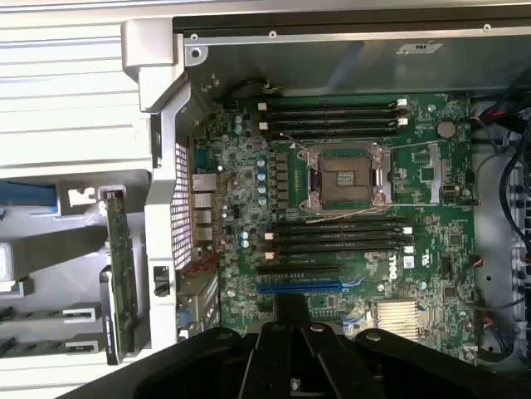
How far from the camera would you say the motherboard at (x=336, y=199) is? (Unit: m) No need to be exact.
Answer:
I'd say 0.36 m.
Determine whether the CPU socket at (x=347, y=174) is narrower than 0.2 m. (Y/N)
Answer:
Y
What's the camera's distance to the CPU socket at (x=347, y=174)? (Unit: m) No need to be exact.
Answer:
Roughly 0.36 m.
